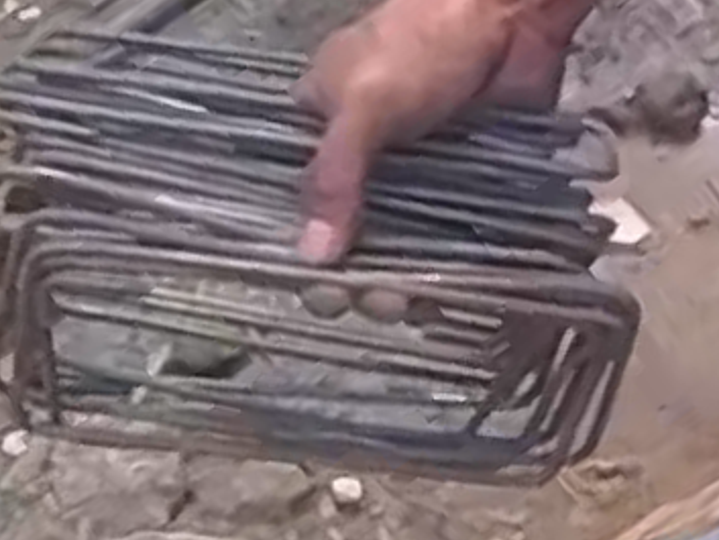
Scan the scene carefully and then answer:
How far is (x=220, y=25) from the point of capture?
1.07m

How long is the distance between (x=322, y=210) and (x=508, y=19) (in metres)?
0.09

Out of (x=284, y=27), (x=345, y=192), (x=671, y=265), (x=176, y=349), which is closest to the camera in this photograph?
(x=345, y=192)

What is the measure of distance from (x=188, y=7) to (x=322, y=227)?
25.49 inches

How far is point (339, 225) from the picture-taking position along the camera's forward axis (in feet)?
1.48

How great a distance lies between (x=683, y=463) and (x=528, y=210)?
0.41 m

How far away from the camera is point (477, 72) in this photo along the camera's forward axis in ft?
1.51

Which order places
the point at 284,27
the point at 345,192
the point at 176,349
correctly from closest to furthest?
the point at 345,192
the point at 176,349
the point at 284,27

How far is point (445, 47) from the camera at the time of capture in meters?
0.46

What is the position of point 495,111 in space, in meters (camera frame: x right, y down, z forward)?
(0.046, -0.054, 0.486)

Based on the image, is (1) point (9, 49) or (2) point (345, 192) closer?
(2) point (345, 192)

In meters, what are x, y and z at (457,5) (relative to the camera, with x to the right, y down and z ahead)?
(0.031, -0.084, 0.458)

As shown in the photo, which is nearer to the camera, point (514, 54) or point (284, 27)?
point (514, 54)

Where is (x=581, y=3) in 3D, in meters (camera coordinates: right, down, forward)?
(0.073, -0.087, 0.472)

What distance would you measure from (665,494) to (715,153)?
305mm

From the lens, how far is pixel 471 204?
1.615 ft

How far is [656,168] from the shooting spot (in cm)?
104.2

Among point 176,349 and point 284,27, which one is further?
point 284,27

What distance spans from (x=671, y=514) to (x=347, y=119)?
1.496ft

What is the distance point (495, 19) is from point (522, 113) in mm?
42

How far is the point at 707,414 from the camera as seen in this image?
2.871 feet

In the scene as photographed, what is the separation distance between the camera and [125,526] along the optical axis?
2.602 ft

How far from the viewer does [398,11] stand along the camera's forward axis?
45.8 cm
